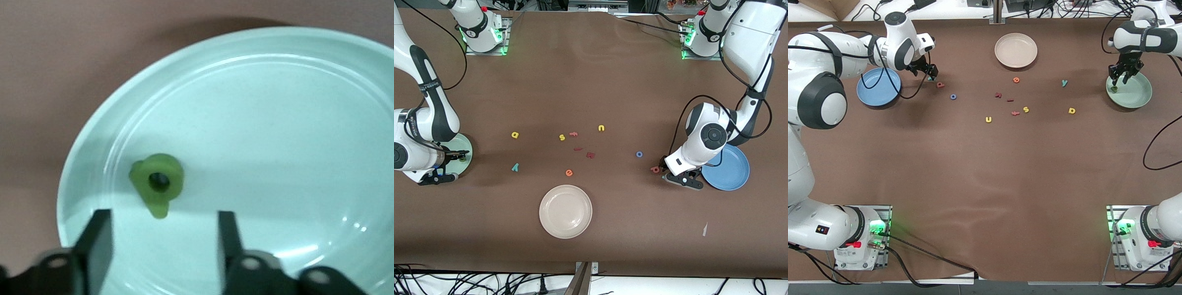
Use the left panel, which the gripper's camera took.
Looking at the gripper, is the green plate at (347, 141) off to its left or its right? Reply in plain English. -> Relative to the gripper, the green plate at (347, 141) is on the right.
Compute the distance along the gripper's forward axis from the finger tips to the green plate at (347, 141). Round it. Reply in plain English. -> The approach-axis offset between the TCP and the green plate at (347, 141) is 3 cm.
